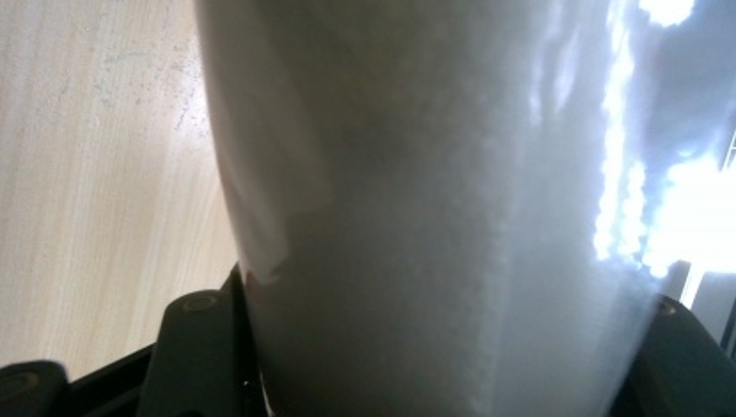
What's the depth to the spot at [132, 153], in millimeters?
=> 195 mm
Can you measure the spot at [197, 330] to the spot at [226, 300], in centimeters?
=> 1.0 cm
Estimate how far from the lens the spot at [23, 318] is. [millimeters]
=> 161 mm
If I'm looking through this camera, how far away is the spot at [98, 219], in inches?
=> 7.3 in
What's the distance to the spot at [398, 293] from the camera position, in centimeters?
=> 6.1 cm
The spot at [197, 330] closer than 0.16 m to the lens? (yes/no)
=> yes
